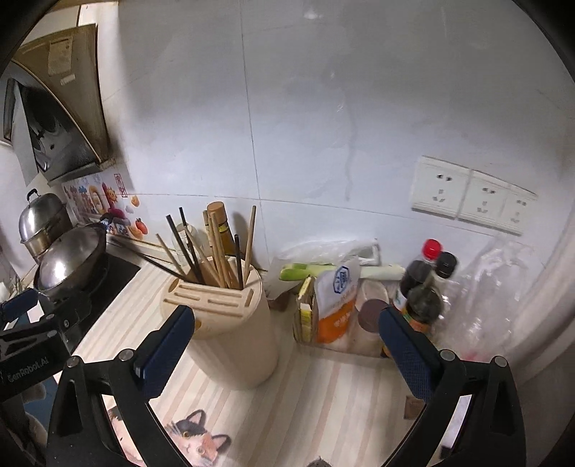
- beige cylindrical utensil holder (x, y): (234,338)
